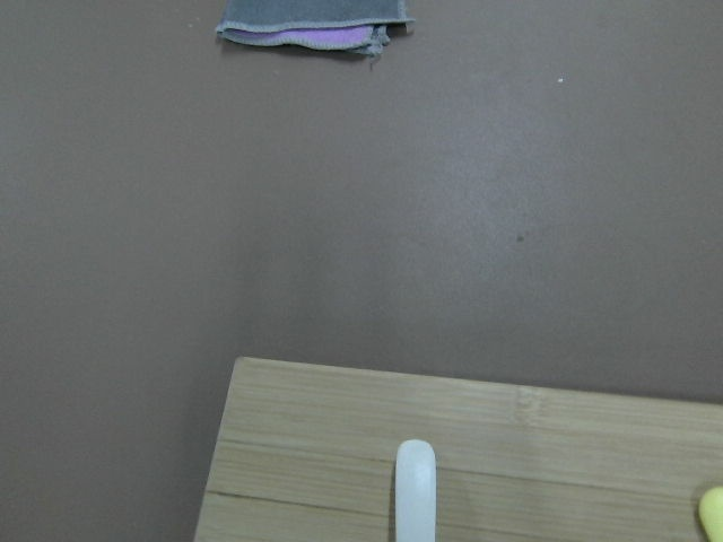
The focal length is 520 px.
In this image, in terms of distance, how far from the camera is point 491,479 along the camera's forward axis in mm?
230

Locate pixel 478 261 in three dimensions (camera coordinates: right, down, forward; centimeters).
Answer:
(6.5, -0.4, 29.4)

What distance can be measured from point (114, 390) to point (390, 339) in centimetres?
14.9

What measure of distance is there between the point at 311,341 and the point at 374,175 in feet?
0.363

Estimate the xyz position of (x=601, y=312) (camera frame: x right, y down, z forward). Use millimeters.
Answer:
(126, 23, 276)

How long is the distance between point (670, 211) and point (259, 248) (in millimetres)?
237

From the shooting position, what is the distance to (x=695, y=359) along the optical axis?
263 mm

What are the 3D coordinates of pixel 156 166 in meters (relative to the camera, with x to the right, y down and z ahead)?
(-0.133, -0.066, 0.336)

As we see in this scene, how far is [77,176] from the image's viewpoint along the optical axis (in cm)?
33.7

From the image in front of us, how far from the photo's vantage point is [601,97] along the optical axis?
1.097ft

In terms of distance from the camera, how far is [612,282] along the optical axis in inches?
11.13

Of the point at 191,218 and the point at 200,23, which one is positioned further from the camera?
the point at 200,23

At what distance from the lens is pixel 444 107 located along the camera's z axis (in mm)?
340

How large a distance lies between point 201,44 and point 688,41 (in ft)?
1.105

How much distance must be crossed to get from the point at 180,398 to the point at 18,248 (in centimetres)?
14.6

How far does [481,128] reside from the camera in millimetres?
331

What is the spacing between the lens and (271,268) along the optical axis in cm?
30.0

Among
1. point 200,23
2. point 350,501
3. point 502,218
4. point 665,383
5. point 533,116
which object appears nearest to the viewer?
point 350,501

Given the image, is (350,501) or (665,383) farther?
(665,383)

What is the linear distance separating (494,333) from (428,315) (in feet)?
0.116

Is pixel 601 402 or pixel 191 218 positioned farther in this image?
pixel 191 218

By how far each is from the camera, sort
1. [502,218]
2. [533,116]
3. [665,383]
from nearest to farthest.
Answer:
[665,383] < [502,218] < [533,116]

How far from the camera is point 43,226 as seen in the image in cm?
32.3
